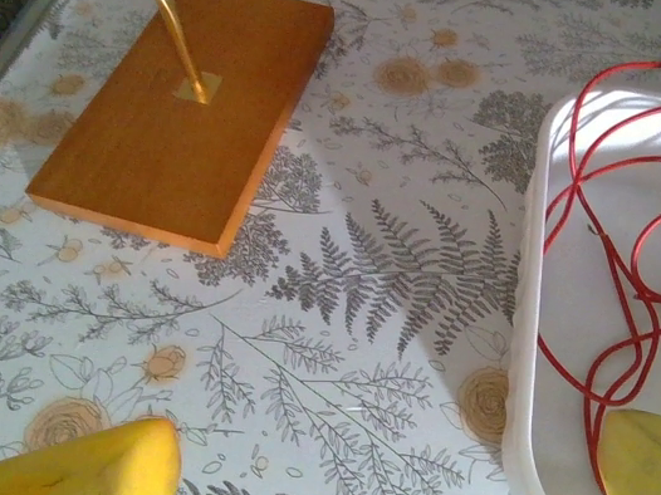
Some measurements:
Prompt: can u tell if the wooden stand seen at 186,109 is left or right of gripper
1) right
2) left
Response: 2)

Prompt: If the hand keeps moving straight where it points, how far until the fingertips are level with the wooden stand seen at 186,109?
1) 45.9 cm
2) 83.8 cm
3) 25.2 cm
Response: 3)

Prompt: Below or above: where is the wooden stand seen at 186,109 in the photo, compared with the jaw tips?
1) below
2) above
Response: 2)

